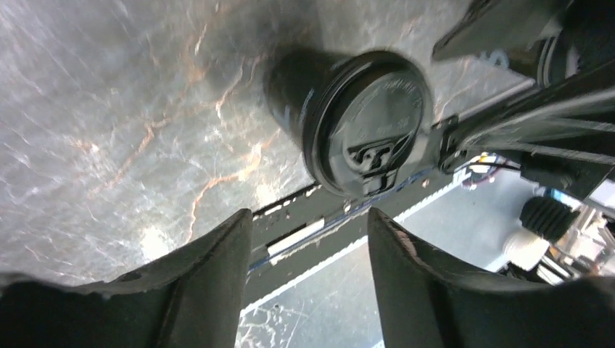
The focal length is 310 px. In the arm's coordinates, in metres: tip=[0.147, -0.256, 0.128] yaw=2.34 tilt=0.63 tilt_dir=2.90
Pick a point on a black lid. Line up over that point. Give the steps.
Black lid: pixel (376, 103)
Spot straight below the gripper: (224, 127)
Gap right in the picture ≈ 0.051 m
Gap up in the picture ≈ 0.040 m
Picture right, in the arm's axes = (cos(yaw), sin(yaw)) = (cos(2.34), sin(2.34)) = (-0.696, 0.718)
Picture up, in the arm's axes = (-sin(yaw), cos(yaw)) = (-0.718, -0.696)
Move = gap right × picture right + gap up × picture up = 0.051 × (-0.696, 0.718) + 0.040 × (-0.718, -0.696) = (-0.064, 0.009) m
Goal = tip + move = (0.147, -0.256) + (-0.064, 0.009) = (0.083, -0.247) m
Length of the move = √((-0.064)² + 0.009²) = 0.065 m
Lined up already (within 0.02 m)? 0.065 ≥ 0.02, so no
